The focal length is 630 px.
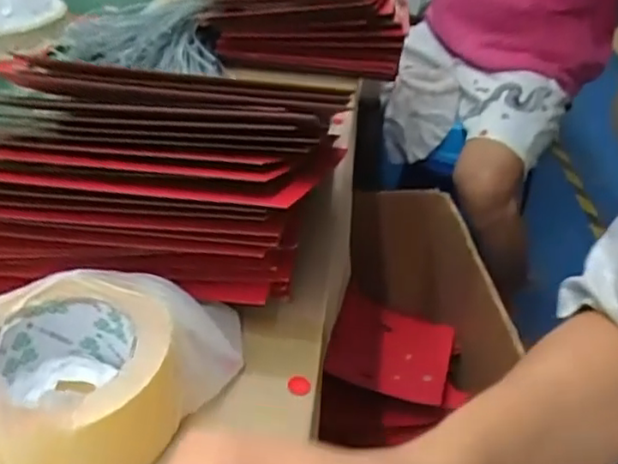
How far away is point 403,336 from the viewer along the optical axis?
1017mm

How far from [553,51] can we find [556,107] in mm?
111

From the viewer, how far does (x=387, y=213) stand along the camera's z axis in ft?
3.69

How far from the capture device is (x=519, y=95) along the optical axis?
118.4 cm

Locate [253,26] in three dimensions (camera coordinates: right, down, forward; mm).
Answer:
(-66, -244, 759)

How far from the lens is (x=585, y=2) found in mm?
1136

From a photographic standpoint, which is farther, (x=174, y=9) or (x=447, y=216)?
(x=447, y=216)

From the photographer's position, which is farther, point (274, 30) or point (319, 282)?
point (274, 30)

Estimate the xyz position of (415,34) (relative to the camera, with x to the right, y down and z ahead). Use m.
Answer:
(0.224, -0.414, 1.340)

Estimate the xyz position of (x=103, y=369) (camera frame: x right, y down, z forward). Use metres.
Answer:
(-0.123, 0.082, 0.381)

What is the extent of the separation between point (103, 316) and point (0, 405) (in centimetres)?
9.6

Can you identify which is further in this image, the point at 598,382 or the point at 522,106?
the point at 522,106

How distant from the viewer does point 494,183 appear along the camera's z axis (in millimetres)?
1096

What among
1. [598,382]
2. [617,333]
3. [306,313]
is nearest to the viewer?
[598,382]

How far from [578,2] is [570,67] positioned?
0.14 meters

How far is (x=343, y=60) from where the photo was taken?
772mm

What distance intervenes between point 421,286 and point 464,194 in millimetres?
242

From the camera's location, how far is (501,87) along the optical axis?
121.2 cm

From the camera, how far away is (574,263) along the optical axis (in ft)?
7.03

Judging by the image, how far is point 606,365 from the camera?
311 millimetres

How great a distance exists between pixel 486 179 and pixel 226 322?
0.79m

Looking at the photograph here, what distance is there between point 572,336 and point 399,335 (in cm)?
69.0

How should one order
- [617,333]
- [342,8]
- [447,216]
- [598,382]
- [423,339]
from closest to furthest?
[598,382] → [617,333] → [342,8] → [423,339] → [447,216]
